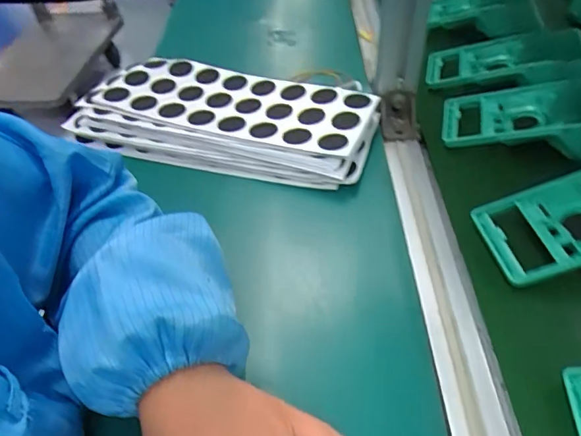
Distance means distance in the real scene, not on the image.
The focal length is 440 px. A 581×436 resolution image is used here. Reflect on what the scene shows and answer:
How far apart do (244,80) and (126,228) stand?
27.7 cm

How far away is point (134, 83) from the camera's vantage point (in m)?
0.518

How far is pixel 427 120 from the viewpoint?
49.8 cm

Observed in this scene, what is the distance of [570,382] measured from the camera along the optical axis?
0.293 metres

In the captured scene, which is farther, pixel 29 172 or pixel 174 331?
pixel 29 172

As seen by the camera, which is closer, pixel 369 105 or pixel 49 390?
pixel 49 390

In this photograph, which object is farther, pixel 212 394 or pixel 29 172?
pixel 29 172

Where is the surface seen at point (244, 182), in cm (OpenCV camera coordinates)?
(-4.6, -3.6, 44.0)

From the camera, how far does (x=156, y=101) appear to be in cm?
48.8

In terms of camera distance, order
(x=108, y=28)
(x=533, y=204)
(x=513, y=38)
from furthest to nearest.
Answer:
(x=108, y=28) > (x=513, y=38) > (x=533, y=204)

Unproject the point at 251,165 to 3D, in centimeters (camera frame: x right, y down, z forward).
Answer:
(-3.8, -5.2, 43.5)

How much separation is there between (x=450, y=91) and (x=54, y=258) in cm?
44.8

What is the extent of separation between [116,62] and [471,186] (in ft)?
6.586

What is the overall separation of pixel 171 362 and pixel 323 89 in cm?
33.8

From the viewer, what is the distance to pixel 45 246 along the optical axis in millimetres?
298

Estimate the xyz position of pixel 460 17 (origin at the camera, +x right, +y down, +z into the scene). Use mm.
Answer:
(245, -290, 631)

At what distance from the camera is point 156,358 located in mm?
232

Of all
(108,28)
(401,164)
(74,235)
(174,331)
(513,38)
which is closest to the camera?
(174,331)

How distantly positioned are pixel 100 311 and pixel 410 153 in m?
0.332

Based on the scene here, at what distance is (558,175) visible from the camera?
38.5cm

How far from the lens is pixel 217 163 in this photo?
44.6 centimetres

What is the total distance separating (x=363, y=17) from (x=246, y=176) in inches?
15.74

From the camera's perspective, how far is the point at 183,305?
24.7 centimetres
